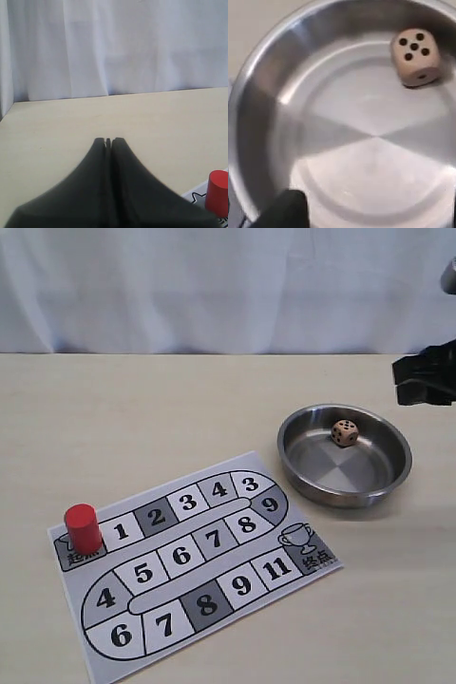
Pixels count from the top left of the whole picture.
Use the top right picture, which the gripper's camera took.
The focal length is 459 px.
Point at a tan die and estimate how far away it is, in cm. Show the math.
Pixel: (417, 57)
Edges: (407, 29), (425, 84)
Size in the image = sqrt((425 - 407)**2 + (84 - 29)**2) = 58 px
True size ~ 3.9 cm
Distance = focal length * true size / size in the image = 459 * 3.9 / 58 = 30.9 cm
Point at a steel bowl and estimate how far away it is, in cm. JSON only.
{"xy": [265, 85], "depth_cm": 31.0}
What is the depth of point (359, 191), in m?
0.303
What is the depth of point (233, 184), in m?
0.271
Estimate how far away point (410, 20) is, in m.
0.306
